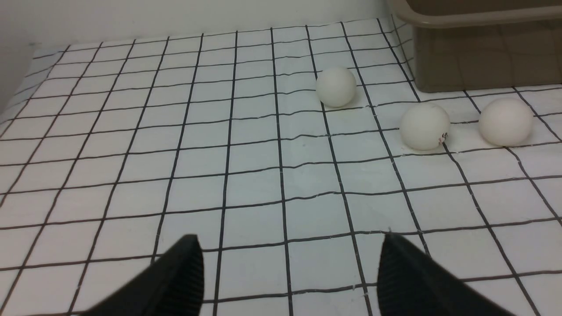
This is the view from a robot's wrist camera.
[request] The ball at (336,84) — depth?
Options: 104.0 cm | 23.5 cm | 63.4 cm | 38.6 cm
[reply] 38.6 cm
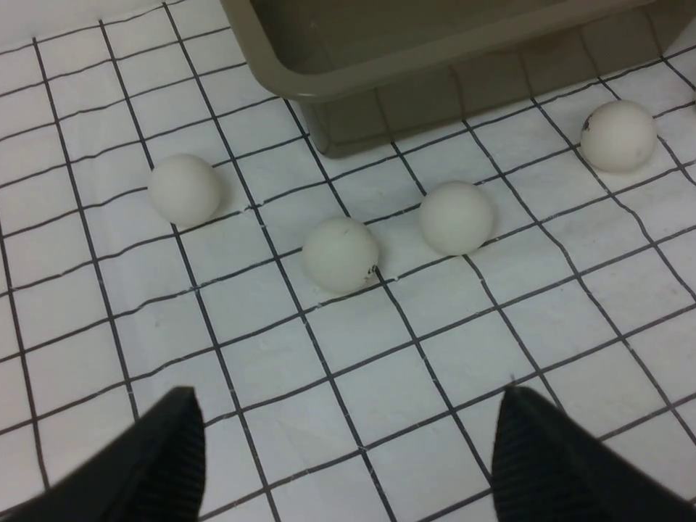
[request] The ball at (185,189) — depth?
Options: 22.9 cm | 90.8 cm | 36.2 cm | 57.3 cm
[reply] 36.2 cm
